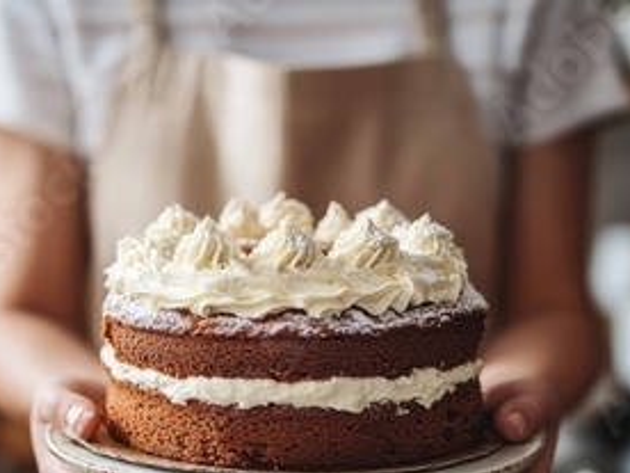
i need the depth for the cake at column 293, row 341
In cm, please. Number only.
114.9
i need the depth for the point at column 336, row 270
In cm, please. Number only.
115.6
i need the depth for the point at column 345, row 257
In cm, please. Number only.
117.0
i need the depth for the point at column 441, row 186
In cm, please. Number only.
140.1
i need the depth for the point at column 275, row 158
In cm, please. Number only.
140.2
